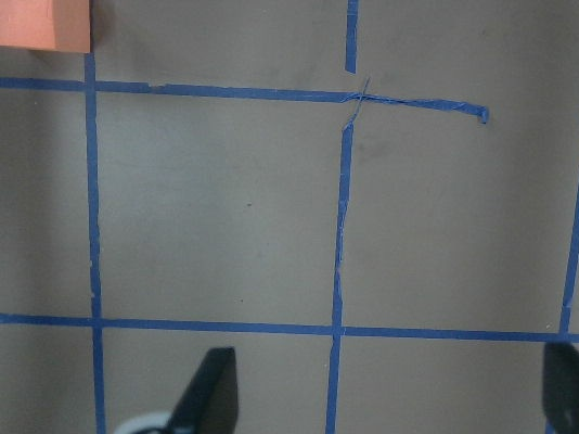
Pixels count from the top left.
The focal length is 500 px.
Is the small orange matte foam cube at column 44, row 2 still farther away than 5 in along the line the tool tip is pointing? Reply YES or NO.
YES

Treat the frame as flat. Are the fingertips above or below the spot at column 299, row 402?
above

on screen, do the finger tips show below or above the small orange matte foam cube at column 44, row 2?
below

